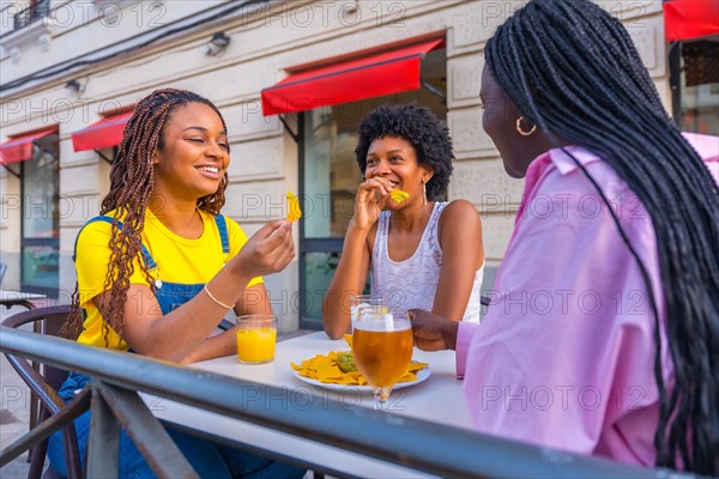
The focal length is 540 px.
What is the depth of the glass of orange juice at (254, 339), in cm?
155.5
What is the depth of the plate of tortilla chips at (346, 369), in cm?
135.5
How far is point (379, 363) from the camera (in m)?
1.136
